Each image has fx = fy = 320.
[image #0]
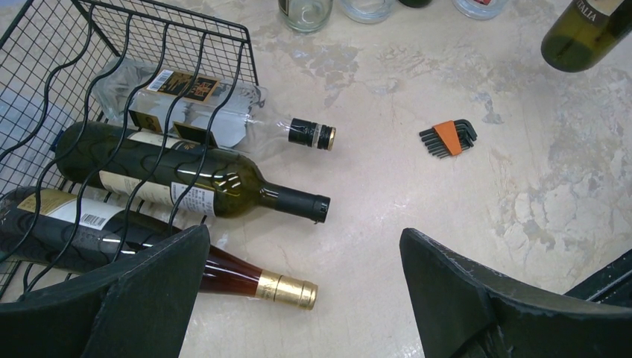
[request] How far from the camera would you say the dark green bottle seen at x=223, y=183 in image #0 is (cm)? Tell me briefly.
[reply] The camera is 33.3cm from the dark green bottle seen at x=223, y=183 in image #0.
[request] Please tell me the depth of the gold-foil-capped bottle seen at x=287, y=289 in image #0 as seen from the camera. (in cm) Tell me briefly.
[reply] 33.3cm.
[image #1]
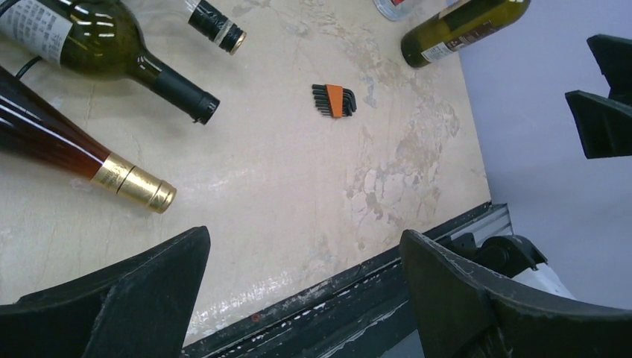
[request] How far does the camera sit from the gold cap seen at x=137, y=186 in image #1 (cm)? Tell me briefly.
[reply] Approximately 27.3cm.
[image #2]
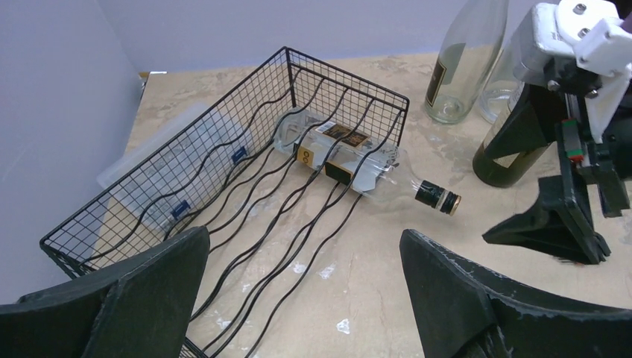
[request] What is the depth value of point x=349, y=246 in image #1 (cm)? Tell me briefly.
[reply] Approximately 47.5cm.
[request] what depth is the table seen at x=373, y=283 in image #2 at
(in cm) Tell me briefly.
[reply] It's 41.7cm away.
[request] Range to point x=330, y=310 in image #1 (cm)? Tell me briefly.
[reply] Approximately 43.4cm.
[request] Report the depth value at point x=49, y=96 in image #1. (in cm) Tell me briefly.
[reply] Somewhere near 28.4cm.
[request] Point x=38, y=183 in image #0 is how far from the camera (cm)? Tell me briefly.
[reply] Approximately 28.2cm.
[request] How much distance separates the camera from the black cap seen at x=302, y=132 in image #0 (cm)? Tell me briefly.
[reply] I'd say 37.1cm.
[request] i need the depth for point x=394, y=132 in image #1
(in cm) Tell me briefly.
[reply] Somewhere near 57.4cm.
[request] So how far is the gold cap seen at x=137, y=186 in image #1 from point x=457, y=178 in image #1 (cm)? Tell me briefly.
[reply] About 60.9cm apart.
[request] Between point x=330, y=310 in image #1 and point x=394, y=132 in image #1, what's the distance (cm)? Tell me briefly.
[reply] About 32.0cm, straight-line.
